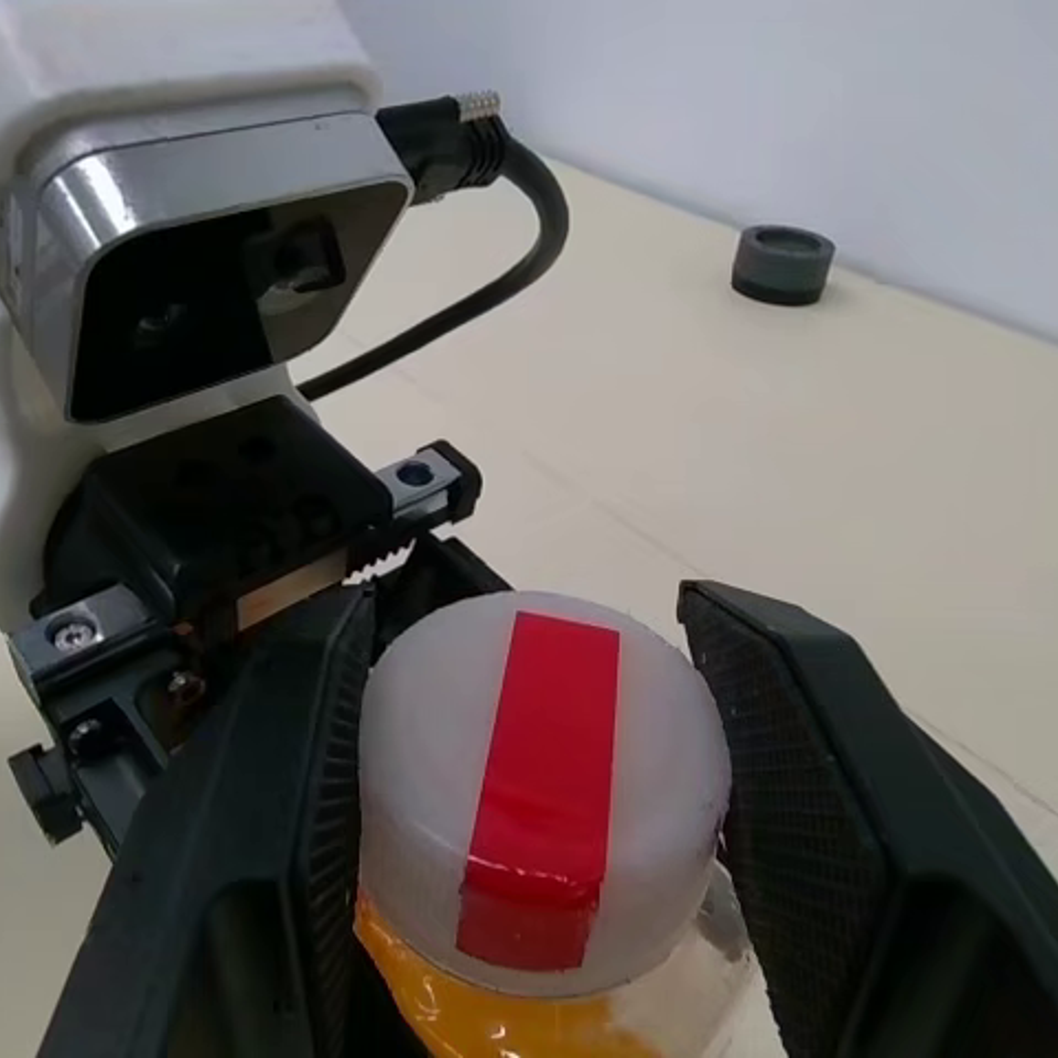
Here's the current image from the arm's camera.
Input: How far should the jaws open to grab the white cap?
A: 103 millimetres
B: 34 millimetres
C: 181 millimetres
D: 59 millimetres
Output: B
